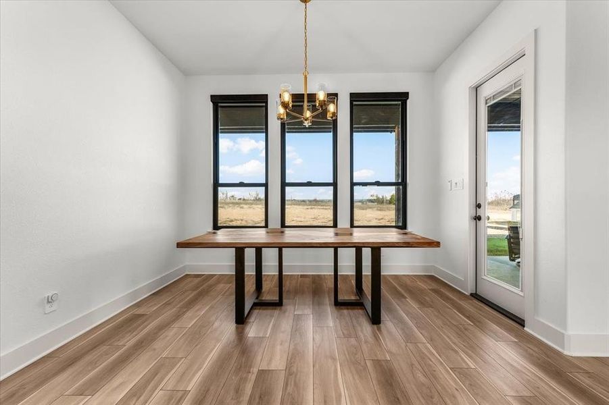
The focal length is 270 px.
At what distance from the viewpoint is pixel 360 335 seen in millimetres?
2143

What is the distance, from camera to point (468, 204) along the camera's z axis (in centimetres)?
308

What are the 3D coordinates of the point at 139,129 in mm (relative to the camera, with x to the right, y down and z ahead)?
(-1836, -816, 3006)

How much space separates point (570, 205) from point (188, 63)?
14.3 ft

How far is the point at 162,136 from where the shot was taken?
347 centimetres

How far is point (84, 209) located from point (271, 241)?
1.60 meters

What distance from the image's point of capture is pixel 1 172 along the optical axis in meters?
1.66

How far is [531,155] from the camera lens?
216cm

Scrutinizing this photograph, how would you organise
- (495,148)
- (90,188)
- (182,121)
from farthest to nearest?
(182,121), (495,148), (90,188)

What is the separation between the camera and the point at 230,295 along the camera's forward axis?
121 inches

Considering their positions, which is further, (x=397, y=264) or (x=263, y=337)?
(x=397, y=264)

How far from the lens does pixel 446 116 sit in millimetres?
3615

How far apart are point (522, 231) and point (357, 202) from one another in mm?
2065

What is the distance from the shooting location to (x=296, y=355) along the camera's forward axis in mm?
1853

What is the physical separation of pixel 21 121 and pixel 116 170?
2.94 feet

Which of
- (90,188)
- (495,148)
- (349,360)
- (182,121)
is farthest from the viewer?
(182,121)

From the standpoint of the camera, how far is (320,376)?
1.62 m

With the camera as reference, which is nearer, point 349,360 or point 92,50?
point 349,360

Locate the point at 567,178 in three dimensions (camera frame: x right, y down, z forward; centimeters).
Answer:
(183, -17, 188)

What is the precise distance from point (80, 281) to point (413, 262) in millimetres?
3890

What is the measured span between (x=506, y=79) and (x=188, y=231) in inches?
168

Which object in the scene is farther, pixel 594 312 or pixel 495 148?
pixel 495 148

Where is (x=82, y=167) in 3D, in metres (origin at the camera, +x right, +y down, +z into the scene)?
(-1.85, -0.30, 2.25)
